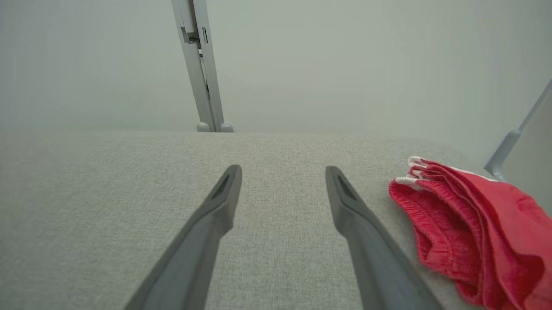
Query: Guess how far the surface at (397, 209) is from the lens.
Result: 22.4 cm
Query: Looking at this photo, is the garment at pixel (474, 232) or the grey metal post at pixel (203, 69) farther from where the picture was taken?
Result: the grey metal post
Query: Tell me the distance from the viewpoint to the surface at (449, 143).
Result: 67.6 cm
